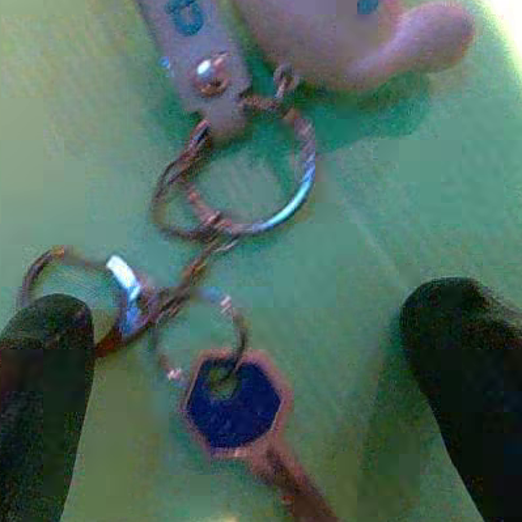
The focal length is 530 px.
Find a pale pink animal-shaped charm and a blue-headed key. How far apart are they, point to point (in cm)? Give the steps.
Pale pink animal-shaped charm: pixel (339, 28), depth ≈ 8.9 cm
Blue-headed key: pixel (238, 424), depth ≈ 9.7 cm
Gap in the image plane ≈ 7.1 cm
Depth gap = 9.7 − 8.9 = 0.8 cm
Total distance = √(gap in the image plane² + depth gap²) = √(7.1² + 0.8²) = 7.1 cm
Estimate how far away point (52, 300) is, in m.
0.095
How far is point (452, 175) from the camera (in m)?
0.102
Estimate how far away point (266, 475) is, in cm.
9.7
